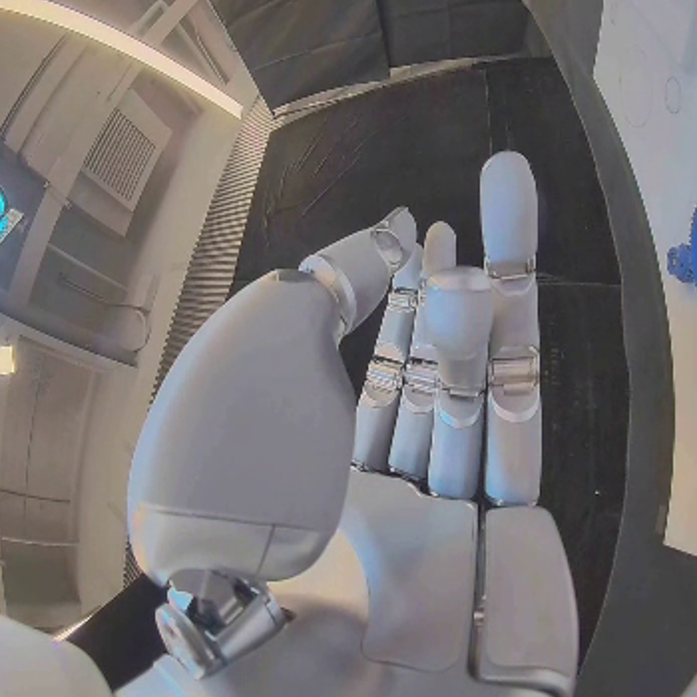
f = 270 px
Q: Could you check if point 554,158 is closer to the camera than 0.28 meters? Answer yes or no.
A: No.
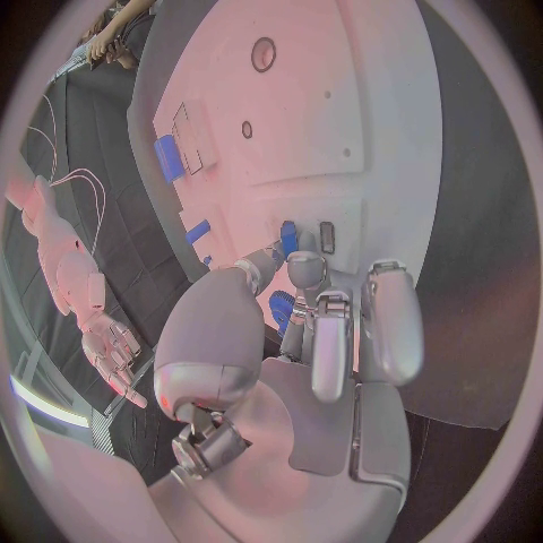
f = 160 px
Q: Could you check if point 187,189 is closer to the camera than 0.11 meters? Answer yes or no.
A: No.
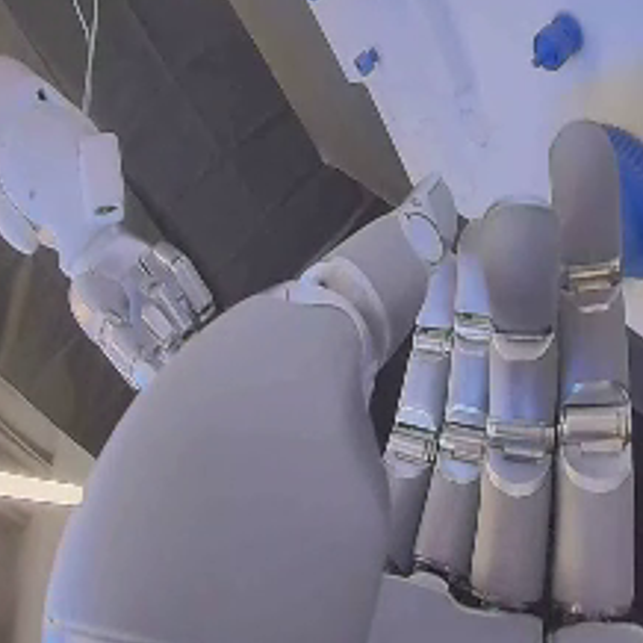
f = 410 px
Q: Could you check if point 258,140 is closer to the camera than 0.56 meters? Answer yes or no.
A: No.
